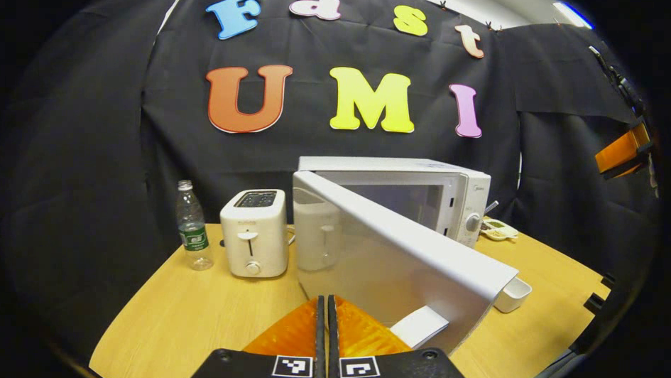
[request] Is distance camera to the point at <472, 229> smaller than 23 centimeters?
[reply] no
[request] Tell me how far into the scene the point at <156, 177> sits, measured from the camera. I need it in centimeters.
[reply] 61.7
[request] Camera distance of the point at <310, 112> (centimeters)?
[reply] 74.3
